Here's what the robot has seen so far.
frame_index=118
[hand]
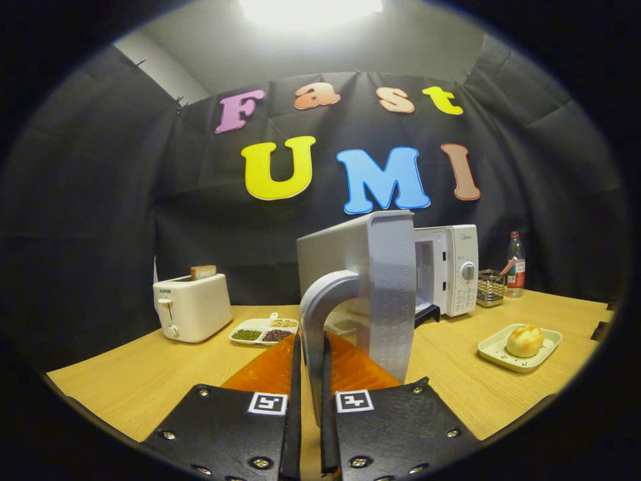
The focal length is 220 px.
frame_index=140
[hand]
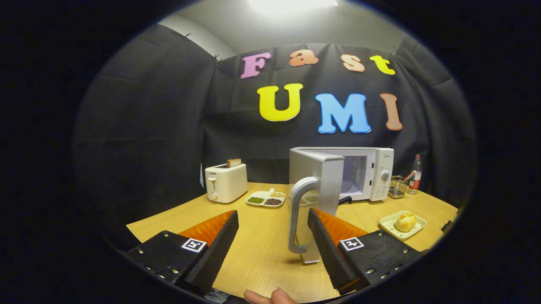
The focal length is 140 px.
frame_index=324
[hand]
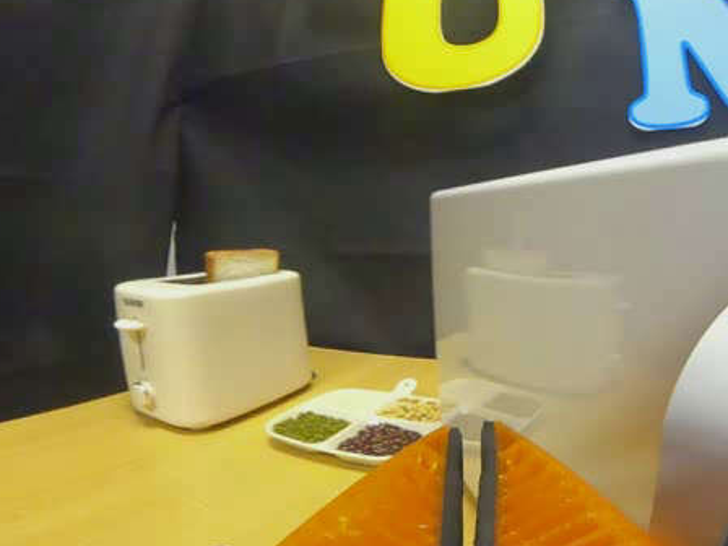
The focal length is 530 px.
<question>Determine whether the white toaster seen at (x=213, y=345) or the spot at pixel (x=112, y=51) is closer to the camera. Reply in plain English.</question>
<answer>Pretty sure it's the white toaster seen at (x=213, y=345).</answer>
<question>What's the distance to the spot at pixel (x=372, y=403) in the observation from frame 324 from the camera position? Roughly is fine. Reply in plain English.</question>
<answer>Depth: 54 centimeters.</answer>
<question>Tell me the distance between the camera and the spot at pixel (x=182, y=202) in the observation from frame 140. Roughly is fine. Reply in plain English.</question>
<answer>The camera is 74 centimeters from the spot at pixel (x=182, y=202) in the observation from frame 140.</answer>
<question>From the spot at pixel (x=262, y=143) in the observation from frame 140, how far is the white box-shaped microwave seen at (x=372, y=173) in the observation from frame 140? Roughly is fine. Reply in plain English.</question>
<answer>It comes to 66 centimeters.</answer>
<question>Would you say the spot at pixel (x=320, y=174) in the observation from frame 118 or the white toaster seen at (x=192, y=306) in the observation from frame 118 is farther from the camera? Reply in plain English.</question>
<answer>It would be the spot at pixel (x=320, y=174) in the observation from frame 118.</answer>
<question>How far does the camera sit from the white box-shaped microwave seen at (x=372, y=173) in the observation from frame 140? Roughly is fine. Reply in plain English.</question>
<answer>44 centimeters.</answer>
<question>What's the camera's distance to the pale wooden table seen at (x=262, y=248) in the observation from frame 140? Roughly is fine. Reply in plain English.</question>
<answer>It's about 26 centimeters away.</answer>
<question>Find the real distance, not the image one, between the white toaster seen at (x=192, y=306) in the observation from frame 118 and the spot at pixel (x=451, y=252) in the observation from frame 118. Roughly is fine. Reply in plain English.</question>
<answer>It comes to 59 centimeters.</answer>
